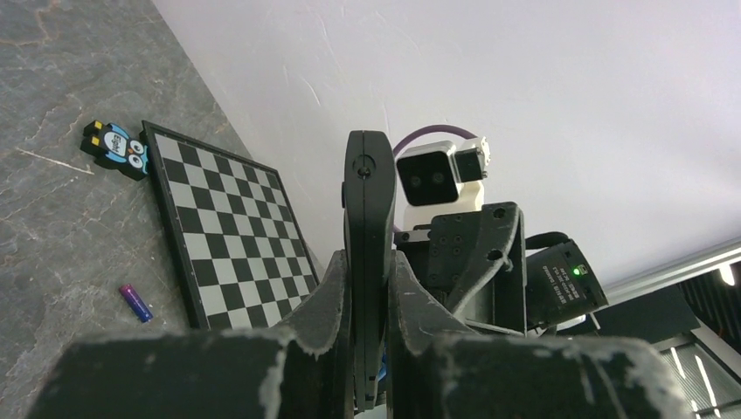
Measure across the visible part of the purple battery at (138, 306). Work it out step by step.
Physical size: about 4.4 cm
Edges: (122, 285), (148, 320)
Size in pixels = sqrt((148 - 122)^2 + (320 - 285)^2) = 44 px
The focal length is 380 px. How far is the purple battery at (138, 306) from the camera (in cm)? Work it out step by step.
Distance = focal length * physical size / size in pixels = 380 * 4.4 / 44 = 38.0 cm
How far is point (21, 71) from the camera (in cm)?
38.6
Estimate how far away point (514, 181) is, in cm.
75.1
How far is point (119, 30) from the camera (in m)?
0.550
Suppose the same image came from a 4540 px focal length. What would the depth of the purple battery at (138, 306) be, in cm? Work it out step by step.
Distance = focal length * physical size / size in pixels = 4540 * 4.4 / 44 = 454.0 cm
